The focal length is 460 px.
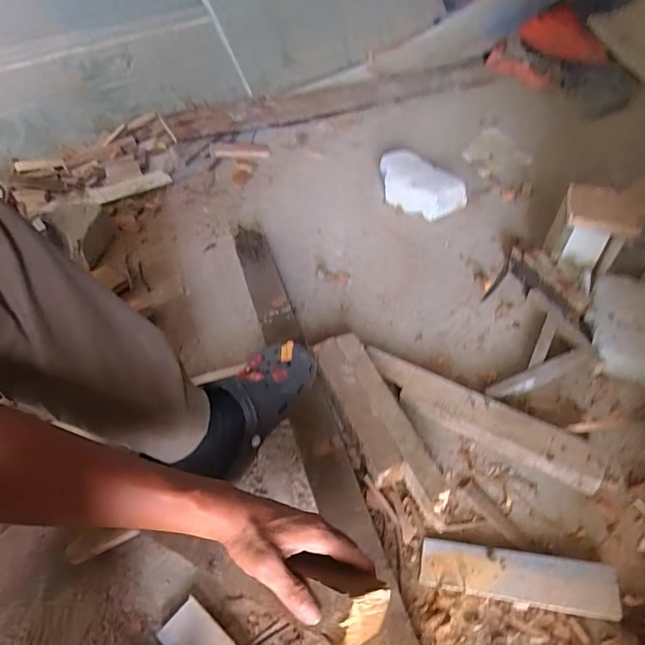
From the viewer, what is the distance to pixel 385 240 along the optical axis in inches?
40.65

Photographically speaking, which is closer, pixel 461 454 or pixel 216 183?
pixel 461 454

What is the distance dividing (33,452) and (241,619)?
34.7cm

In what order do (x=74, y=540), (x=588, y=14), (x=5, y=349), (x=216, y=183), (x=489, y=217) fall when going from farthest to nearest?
1. (x=588, y=14)
2. (x=216, y=183)
3. (x=489, y=217)
4. (x=74, y=540)
5. (x=5, y=349)

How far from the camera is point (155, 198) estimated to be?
1154 mm

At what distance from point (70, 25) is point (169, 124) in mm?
319

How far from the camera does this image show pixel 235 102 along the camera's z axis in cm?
140.4

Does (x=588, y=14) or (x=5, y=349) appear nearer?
(x=5, y=349)

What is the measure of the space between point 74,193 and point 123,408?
85.7 cm

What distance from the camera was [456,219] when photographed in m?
1.06

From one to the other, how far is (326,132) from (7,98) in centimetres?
76.4

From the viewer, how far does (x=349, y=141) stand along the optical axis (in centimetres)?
133.8

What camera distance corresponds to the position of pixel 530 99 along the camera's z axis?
54.88 inches

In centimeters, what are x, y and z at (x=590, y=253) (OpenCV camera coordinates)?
(52.5, -13.3, 86.1)

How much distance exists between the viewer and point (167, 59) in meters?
1.39

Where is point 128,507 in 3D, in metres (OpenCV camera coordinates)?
(-0.152, 0.150, 0.373)

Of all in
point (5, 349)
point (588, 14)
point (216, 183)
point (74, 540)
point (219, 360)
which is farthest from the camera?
point (588, 14)

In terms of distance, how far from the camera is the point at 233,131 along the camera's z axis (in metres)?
1.31

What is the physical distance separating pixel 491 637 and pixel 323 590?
0.29m

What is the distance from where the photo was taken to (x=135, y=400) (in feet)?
1.65

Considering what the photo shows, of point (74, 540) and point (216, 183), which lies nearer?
point (74, 540)

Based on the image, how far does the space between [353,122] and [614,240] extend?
844 mm

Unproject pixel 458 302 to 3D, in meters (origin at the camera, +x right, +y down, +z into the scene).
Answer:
(0.269, -0.035, 0.876)
